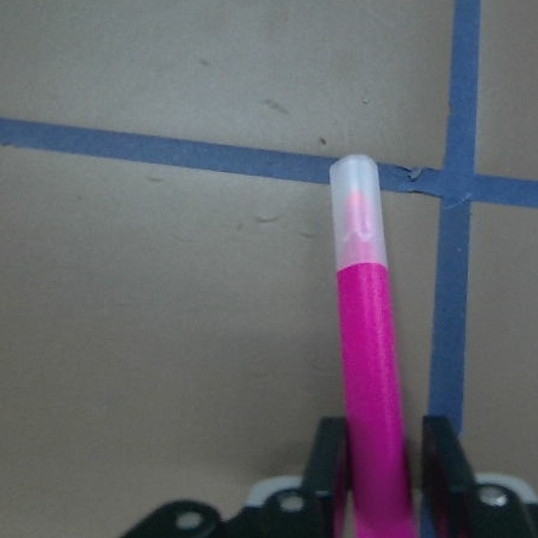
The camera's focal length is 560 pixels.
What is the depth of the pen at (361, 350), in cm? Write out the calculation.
Actual span ≈ 1.5 cm
Edges: (340, 353), (394, 348)
Span in pixels = √((394 − 340)² + (353 − 348)²) = 54 px
Depth = focal length × actual span / span in pixels = 560 × 1.5 / 54 = 15.6 cm
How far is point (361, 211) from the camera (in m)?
0.170
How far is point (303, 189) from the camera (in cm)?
18.4
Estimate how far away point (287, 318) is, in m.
0.169
